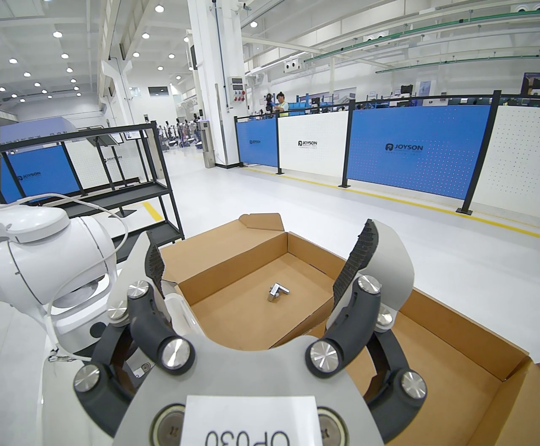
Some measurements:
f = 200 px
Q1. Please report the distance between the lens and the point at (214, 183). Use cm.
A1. It's 358.7 cm away.

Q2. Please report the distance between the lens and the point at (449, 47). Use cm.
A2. It's 318.1 cm away.

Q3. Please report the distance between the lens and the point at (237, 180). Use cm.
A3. It's 357.8 cm away.

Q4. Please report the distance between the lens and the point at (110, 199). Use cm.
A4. It's 117.7 cm away.

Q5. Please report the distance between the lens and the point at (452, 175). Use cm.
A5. It's 182.7 cm away.

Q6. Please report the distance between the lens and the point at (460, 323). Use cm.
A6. It's 29.0 cm away.

